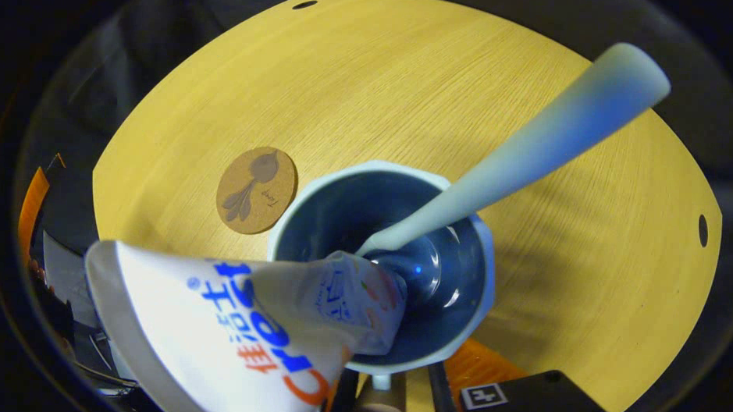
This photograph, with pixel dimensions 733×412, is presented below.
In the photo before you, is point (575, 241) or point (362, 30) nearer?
point (575, 241)

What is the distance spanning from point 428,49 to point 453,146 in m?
0.166

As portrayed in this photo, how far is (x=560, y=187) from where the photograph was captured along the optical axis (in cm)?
16.4

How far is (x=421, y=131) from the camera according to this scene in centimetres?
20.0

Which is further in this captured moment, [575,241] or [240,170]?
[240,170]

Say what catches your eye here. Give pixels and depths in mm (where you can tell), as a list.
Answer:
- pale blue cup (454, 297)
- mint toothbrush (540, 145)
- white toothpaste tube (228, 336)
- yellow desktop (400, 71): 229 mm
- round cork coaster (257, 190): 205 mm

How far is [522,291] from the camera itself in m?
0.146

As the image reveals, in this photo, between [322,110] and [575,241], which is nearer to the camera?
[575,241]

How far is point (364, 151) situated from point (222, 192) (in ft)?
0.462

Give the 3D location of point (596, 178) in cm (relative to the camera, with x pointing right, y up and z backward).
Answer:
(21.4, 3.4, -15.9)

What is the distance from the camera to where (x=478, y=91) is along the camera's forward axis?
20.7 cm

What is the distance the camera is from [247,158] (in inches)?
8.62

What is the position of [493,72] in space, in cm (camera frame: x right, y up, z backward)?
(13.6, 17.3, -21.5)

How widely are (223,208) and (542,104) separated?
33.9 cm

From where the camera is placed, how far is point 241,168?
8.52 inches

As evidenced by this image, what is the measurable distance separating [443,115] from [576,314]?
0.748 ft

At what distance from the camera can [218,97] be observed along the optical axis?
26.7cm

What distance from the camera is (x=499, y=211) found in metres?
0.168
